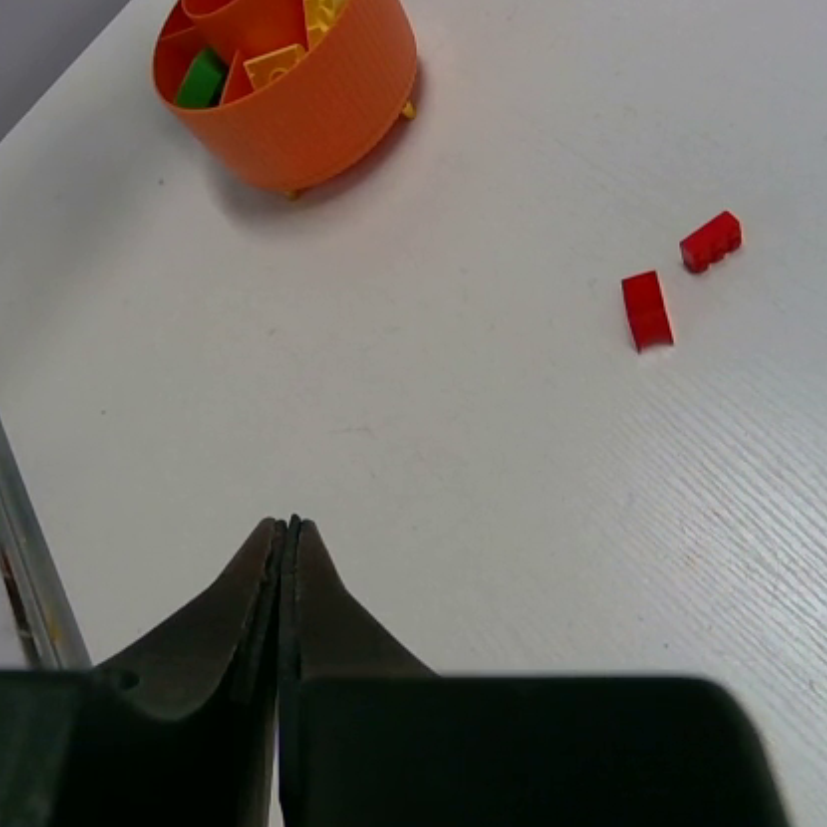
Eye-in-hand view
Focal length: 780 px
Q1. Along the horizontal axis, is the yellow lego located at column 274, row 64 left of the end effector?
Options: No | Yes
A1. Yes

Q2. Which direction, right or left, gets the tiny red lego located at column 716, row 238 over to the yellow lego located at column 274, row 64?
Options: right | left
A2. left

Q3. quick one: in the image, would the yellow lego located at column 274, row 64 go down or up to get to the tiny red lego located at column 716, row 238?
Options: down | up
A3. down

